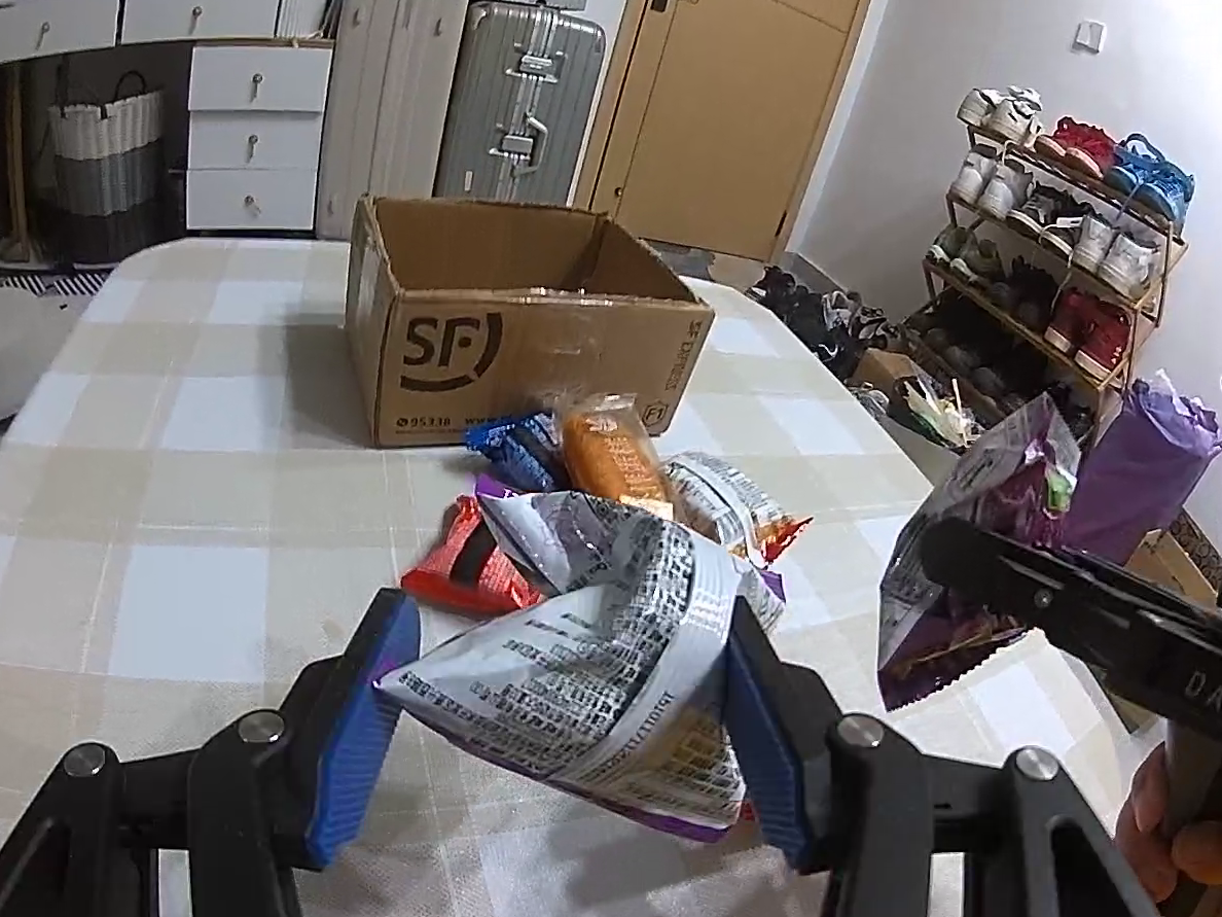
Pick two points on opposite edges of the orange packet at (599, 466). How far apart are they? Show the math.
Physical size ~ 5.0 cm
Edges: (569, 477), (654, 446)
Size in the image = sqrt((654 - 569)**2 + (477 - 446)**2) = 90 px
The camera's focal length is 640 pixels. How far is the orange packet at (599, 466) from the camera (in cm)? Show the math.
Depth = focal length * physical size / size in the image = 640 * 5.0 / 90 = 35.6 cm
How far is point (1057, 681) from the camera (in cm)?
33.1
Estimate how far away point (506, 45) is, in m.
1.32
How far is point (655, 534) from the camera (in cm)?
12.1
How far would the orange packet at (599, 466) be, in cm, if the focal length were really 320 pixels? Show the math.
Depth = focal length * physical size / size in the image = 320 * 5.0 / 90 = 17.8 cm
